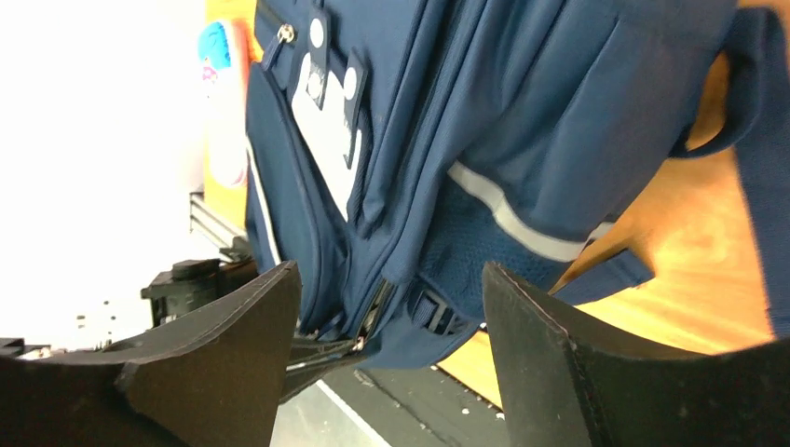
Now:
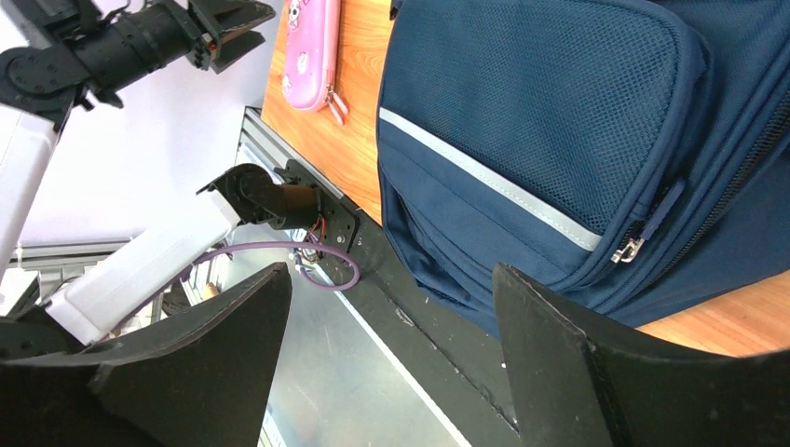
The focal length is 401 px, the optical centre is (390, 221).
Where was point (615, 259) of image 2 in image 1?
hidden
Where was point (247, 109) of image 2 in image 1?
[192, 195]
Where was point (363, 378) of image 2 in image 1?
out of view
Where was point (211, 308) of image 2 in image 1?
on the gripper
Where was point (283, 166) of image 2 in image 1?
[229, 244]
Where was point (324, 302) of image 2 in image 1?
hidden
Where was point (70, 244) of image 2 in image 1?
hidden
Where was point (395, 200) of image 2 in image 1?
hidden
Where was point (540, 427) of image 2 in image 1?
on the gripper
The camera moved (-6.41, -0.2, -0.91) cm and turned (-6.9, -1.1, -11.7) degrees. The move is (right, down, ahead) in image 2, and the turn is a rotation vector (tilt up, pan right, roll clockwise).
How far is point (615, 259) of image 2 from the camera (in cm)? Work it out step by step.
Match in image 1: hidden, so can't triangulate
Estimated depth ~ 18.9 cm
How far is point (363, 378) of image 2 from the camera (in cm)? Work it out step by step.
Match in image 1: out of view, so can't triangulate
Estimated depth ~ 51.9 cm
